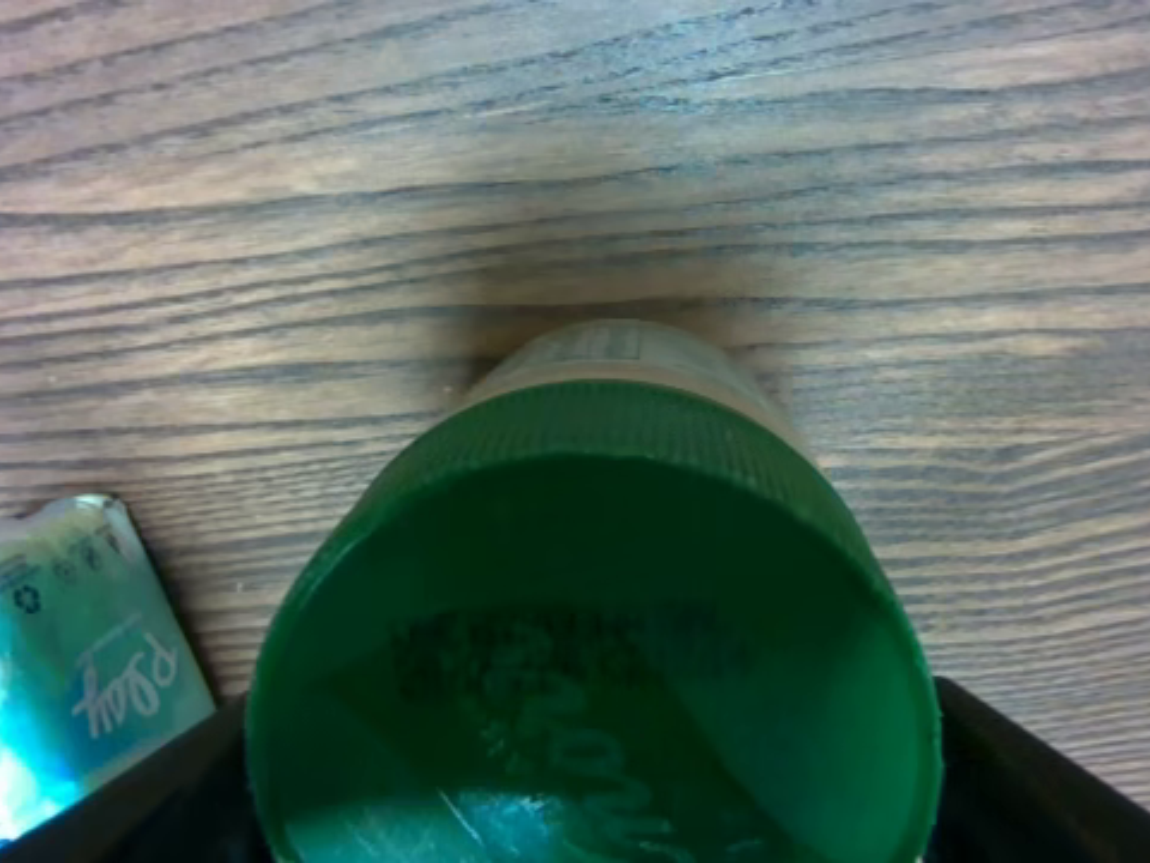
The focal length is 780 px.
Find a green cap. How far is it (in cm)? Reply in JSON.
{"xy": [595, 670], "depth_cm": 6.7}
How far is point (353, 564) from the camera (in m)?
0.064
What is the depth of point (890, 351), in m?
0.146
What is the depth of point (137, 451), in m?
0.153
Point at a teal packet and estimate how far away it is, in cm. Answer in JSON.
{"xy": [41, 684], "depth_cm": 12.1}
